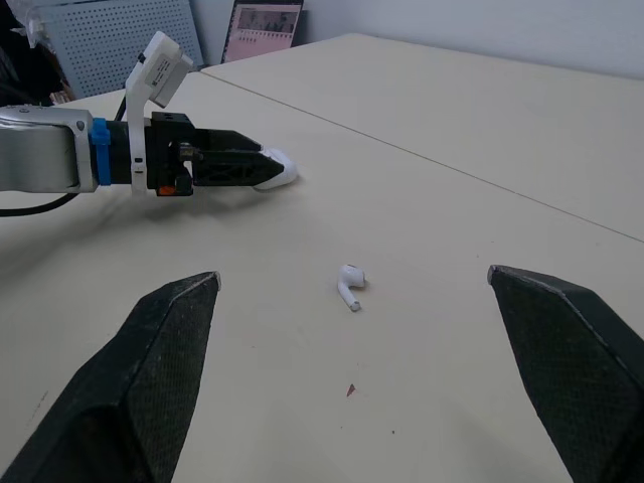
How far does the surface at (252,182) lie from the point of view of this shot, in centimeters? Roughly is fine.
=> ~34 cm.
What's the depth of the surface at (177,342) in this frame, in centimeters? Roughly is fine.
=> ~7 cm.
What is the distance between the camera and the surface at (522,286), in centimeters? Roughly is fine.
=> ~9 cm.
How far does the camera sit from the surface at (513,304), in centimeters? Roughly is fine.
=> ~9 cm.
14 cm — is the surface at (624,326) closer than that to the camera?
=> Yes.
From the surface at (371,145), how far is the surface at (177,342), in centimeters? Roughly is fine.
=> ~38 cm.
